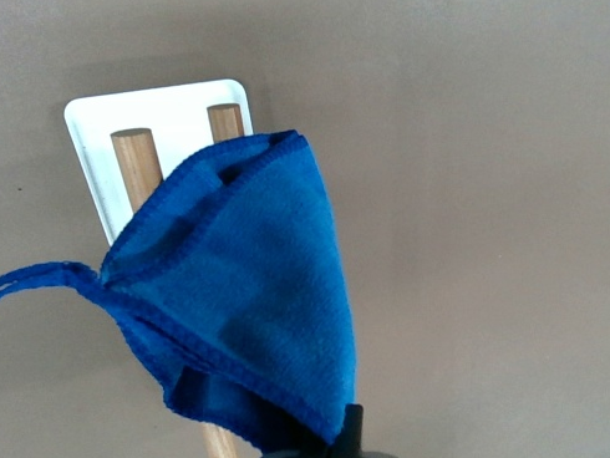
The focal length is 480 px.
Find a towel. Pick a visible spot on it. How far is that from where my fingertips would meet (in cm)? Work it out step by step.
Where the fingertips would meet: at (335, 451), depth ≈ 16.4 cm
Towel: at (219, 283), depth ≈ 13.7 cm
Forward = object depth - fingertip depth = 13.7 - 16.4 = -2.7 cm
Right of the fingertips ≈ -3.1 cm
Down from the fingertips ≈ -5.8 cm
Straight-line distance = √(forward² + right² + down²) = √((-2.7)² + (-3.1)² + (-5.8)²) = 7.1 cm
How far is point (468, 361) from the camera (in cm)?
51.9
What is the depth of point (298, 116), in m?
0.343
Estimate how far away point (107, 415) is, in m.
0.370
